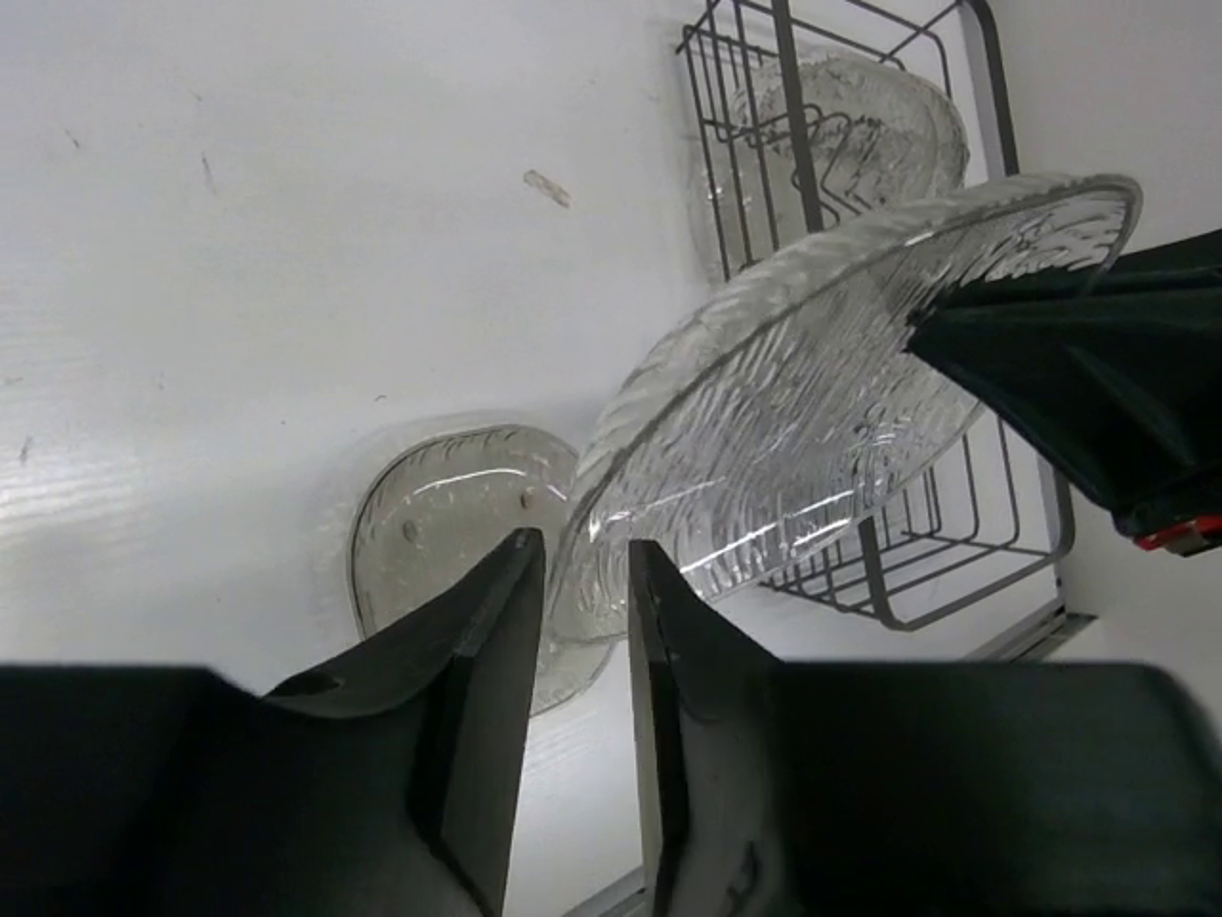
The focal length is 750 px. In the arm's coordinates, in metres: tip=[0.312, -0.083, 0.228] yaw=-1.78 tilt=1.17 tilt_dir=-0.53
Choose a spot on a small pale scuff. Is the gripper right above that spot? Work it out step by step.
Small pale scuff: at (537, 180)
Where the gripper would land: (295, 571)
Gap right in the image ≈ 0.109 m
Gap up in the image ≈ 0.218 m
Image right, in the arm's axes = (cos(yaw), sin(yaw)) = (cos(-1.78), sin(-1.78)) = (-0.208, -0.978)
Image up, in the arm's axes = (-sin(yaw), cos(yaw)) = (0.978, -0.208)
Move = gap right × image right + gap up × image up = 0.109 × (-0.208, -0.978) + 0.218 × (0.978, -0.208) = (0.191, -0.152) m
New position = tip + move = (0.312, -0.083) + (0.191, -0.152) = (0.503, -0.235) m
Distance to move = √(0.191² + (-0.152)²) = 0.244 m
Lined up (within 0.02 m)? 0.244 ≥ 0.02, so no
